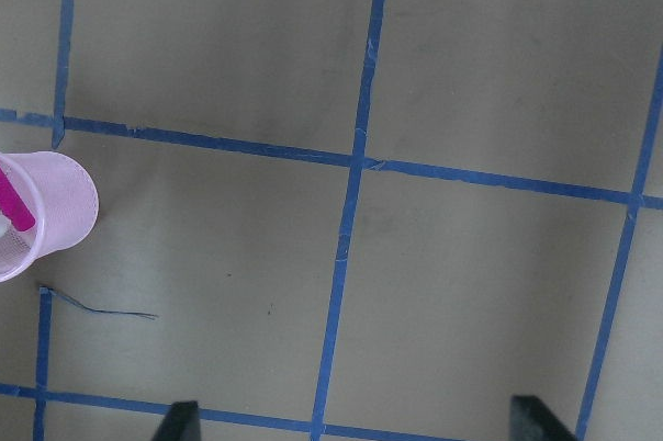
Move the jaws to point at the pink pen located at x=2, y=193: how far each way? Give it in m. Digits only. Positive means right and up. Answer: -0.217, +0.059
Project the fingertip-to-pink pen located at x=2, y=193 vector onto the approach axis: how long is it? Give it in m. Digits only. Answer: 0.182
